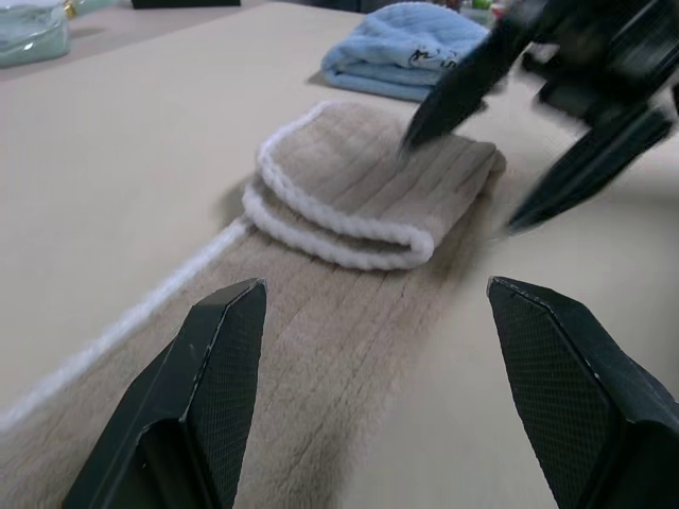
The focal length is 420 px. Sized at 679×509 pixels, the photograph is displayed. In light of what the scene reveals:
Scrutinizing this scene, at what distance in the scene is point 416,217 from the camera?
208 millimetres

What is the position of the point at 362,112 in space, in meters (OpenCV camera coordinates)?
(0.015, -0.099, 0.288)

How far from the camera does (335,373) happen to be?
0.160 m

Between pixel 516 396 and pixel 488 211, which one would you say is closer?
pixel 516 396

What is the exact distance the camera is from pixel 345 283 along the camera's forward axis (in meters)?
0.198

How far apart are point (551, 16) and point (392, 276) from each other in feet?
0.429

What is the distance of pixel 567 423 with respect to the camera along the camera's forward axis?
6.9 cm

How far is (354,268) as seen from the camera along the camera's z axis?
0.207 m

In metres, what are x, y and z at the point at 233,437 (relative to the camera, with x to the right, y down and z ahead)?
(-0.019, 0.032, 0.074)

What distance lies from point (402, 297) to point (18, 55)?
0.512m

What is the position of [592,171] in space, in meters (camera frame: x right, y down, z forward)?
(0.093, -0.032, 0.154)

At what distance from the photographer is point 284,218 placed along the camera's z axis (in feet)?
0.727

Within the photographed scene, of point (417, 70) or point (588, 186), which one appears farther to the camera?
point (417, 70)

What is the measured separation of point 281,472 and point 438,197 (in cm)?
15.5

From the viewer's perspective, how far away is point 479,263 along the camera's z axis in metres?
0.217

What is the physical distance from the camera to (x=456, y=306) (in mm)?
192

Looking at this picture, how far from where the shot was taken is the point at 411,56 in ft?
1.296

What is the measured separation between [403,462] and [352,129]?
0.204 meters

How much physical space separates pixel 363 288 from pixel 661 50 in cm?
14.6

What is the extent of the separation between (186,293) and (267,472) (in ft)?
0.292

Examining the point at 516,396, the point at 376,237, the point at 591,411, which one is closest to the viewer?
the point at 591,411

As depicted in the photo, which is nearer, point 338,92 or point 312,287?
point 312,287

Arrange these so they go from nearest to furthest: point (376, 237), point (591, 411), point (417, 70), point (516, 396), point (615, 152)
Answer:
point (591, 411), point (516, 396), point (615, 152), point (376, 237), point (417, 70)
